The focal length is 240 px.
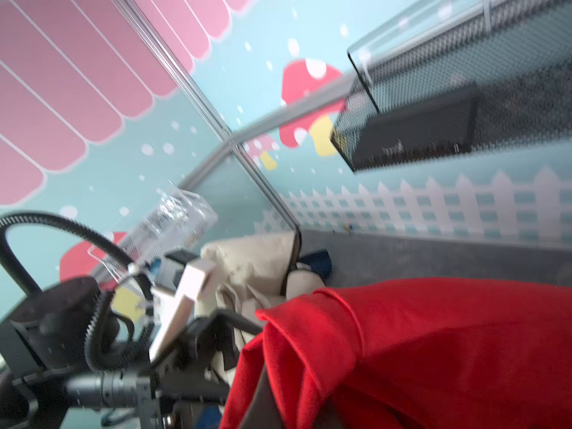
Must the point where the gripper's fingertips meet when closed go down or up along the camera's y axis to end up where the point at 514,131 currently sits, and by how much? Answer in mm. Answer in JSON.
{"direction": "up", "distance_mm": 130}

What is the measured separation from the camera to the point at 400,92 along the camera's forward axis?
0.43 meters

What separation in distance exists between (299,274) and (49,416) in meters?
0.37

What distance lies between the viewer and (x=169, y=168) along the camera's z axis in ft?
2.37

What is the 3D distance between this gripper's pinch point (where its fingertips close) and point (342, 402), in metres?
0.03

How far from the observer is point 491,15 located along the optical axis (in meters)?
0.28

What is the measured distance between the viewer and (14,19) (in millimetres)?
522

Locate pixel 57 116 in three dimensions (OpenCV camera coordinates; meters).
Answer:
(-0.526, -0.212, 0.567)

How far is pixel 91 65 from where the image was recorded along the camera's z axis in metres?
0.60

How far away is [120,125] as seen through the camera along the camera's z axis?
644 millimetres

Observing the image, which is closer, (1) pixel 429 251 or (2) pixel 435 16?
(2) pixel 435 16

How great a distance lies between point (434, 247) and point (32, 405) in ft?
2.30

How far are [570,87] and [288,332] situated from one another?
0.30 meters

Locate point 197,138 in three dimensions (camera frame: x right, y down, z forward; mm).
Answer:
(-283, -229, 774)

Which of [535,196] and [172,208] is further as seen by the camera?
[172,208]

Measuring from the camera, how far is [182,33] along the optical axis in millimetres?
629

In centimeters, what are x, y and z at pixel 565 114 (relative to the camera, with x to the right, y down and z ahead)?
(25.9, -8.6, 21.0)

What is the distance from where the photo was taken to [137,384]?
0.20 meters

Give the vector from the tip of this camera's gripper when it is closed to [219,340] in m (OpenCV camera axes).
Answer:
(-0.083, 0.092, 0.197)

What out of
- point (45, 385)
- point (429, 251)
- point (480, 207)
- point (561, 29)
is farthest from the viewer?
point (429, 251)

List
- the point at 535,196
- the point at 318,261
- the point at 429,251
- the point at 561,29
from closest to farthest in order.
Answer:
the point at 561,29 < the point at 535,196 < the point at 429,251 < the point at 318,261

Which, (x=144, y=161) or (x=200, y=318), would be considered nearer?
(x=200, y=318)

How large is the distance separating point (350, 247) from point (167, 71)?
0.74 meters

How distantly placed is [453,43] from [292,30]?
0.29 metres

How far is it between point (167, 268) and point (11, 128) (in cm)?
59.0

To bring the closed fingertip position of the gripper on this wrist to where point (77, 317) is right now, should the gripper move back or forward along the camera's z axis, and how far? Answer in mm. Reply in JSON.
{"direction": "forward", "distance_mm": 121}

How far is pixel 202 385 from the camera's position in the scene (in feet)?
0.66
